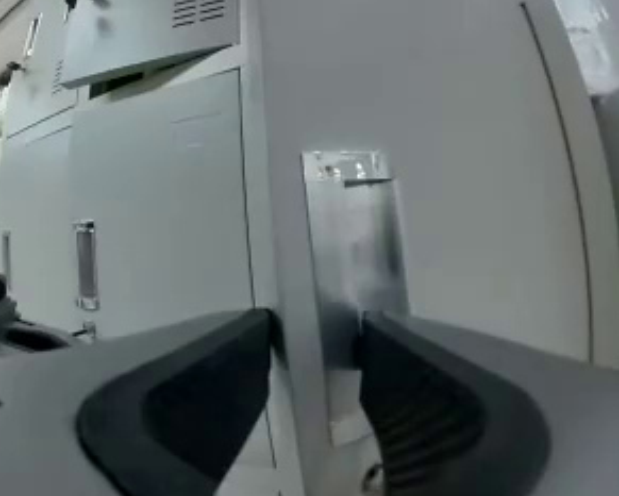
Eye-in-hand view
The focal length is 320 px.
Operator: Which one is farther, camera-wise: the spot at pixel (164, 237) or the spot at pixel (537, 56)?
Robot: That would be the spot at pixel (164, 237).
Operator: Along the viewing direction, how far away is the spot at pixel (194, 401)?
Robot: Maybe 8.0 cm.
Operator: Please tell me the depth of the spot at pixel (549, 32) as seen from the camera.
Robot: 20.2 cm.
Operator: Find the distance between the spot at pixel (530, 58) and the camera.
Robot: Maybe 21.1 cm.
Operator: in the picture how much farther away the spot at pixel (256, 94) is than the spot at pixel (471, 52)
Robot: Close to 6.8 cm.
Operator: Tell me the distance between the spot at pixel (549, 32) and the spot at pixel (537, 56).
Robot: Around 3.0 cm.
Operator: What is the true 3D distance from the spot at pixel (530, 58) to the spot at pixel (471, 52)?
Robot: Around 5.5 cm, point to point.
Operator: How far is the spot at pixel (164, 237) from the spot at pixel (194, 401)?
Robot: Approximately 28.4 cm.
